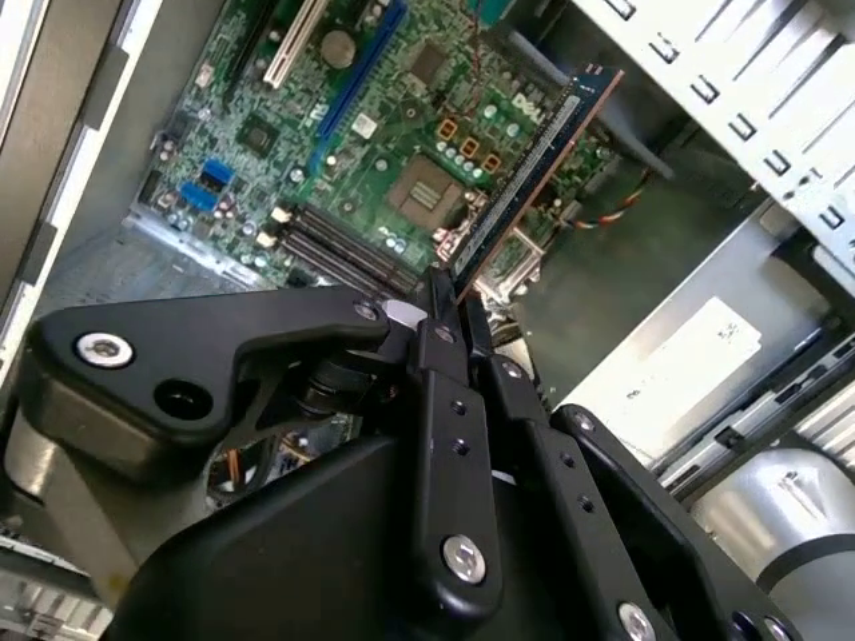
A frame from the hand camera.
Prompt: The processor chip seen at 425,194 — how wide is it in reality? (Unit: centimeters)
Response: 4.3

